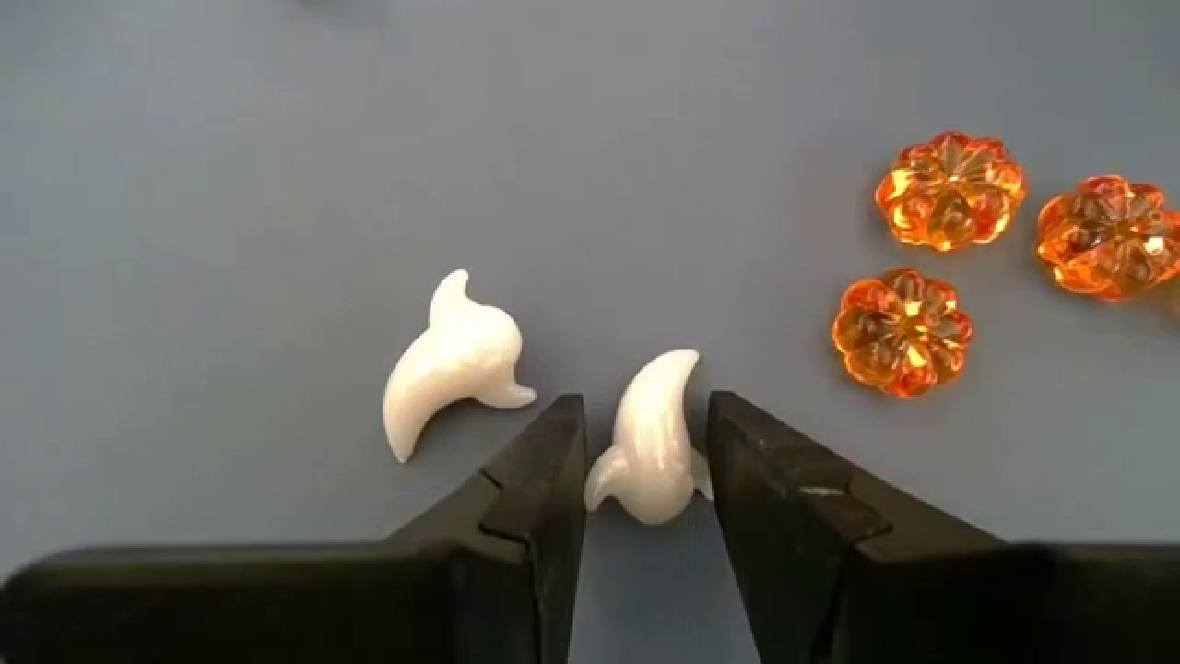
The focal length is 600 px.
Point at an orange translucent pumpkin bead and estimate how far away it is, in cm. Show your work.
Pixel: (952, 190)
Opposite edges: (931, 140), (973, 242)
Span in pixels = sqrt((973 - 931)**2 + (242 - 140)**2) = 110 px
Real span ~ 2.1 cm
Depth = focal length * real span / span in pixels = 600 * 2.1 / 110 = 11.5 cm
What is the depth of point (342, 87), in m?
0.125
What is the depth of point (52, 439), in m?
0.110
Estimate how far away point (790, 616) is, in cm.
7.3
